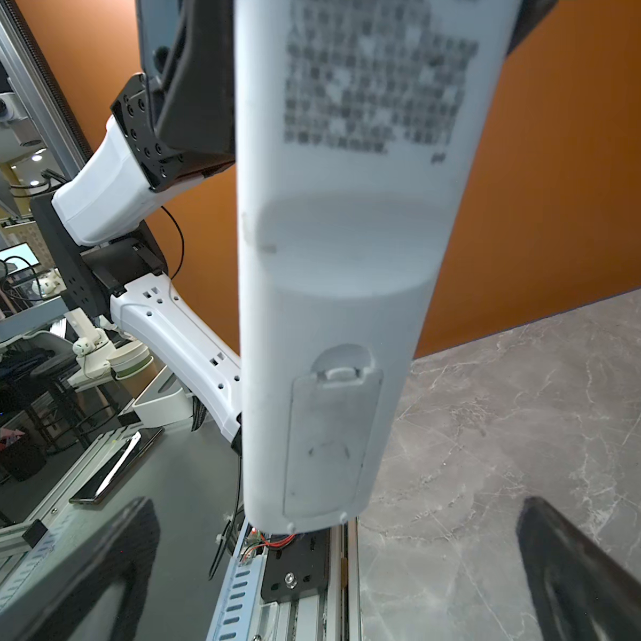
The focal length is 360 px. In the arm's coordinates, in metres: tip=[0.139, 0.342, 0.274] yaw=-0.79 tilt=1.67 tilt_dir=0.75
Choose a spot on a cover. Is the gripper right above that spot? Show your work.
Cover: pixel (329, 444)
Spot straight below the gripper: (338, 515)
Offset right in the image ≈ 0.001 m
Offset up in the image ≈ 0.015 m
Image right, in the arm's axes = (cos(yaw), sin(yaw)) = (cos(-0.79), sin(-0.79)) = (0.704, -0.710)
Image up, in the arm's axes = (-sin(yaw), cos(yaw)) = (0.710, 0.704)
Move = offset right * image right + offset up * image up = 0.001 * (0.704, -0.710) + 0.015 * (0.710, 0.704) = (0.011, 0.010) m
Target = tip + move = (0.139, 0.342) + (0.011, 0.010) = (0.150, 0.352) m
Length of the move = sqrt(0.011^2 + 0.010^2) = 0.015 m
Lined up (within 0.02 m)? 0.015 < 0.02, so yes
